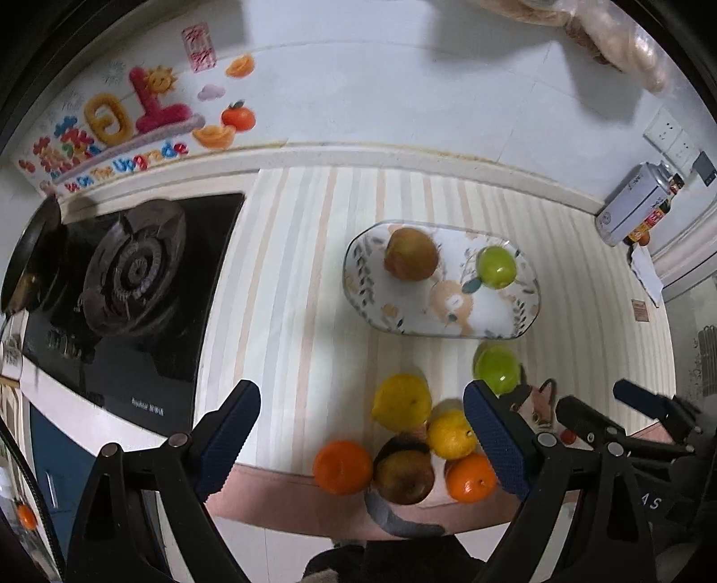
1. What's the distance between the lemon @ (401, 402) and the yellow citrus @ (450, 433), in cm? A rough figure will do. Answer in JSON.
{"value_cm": 7}
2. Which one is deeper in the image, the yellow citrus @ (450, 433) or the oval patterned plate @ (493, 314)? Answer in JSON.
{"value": "oval patterned plate"}
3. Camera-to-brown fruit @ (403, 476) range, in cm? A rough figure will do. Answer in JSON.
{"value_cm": 23}
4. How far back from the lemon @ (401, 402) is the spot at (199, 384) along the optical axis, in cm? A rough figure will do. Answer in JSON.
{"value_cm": 5}
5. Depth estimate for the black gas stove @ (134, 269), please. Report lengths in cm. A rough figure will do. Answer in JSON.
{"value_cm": 35}
